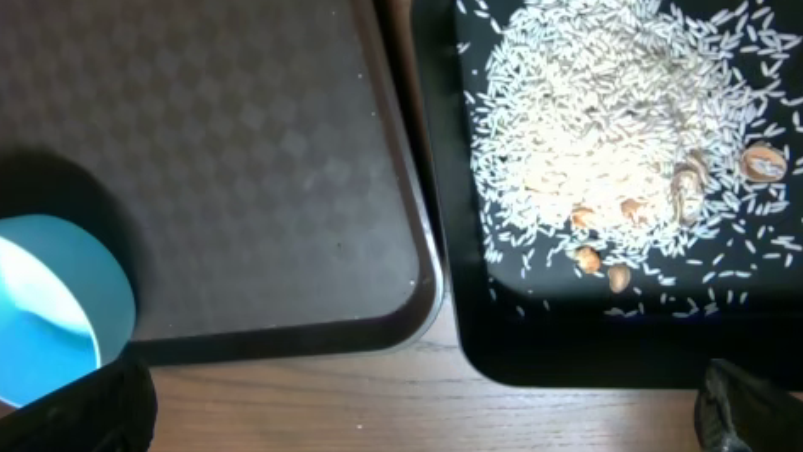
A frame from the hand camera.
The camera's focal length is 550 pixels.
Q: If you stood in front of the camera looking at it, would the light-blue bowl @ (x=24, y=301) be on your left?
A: No.
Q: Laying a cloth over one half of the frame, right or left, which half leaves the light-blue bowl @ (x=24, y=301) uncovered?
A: Right.
